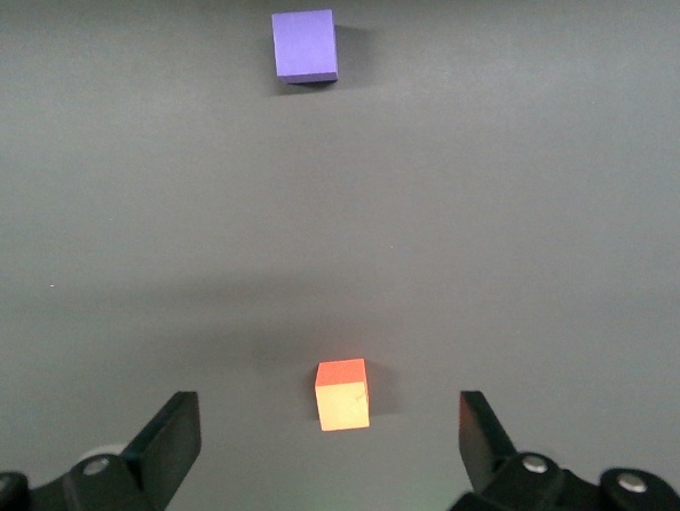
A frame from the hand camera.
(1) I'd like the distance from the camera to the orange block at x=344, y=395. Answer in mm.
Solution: Looks like 533 millimeters.
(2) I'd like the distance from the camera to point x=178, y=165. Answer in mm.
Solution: Looks like 534 millimeters.
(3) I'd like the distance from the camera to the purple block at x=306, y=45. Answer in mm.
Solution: Looks like 443 millimeters.
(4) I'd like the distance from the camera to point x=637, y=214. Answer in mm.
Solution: Looks like 525 millimeters.
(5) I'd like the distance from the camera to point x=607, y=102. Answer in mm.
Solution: Looks like 497 millimeters.
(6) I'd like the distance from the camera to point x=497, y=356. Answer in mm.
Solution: Looks like 575 millimeters.
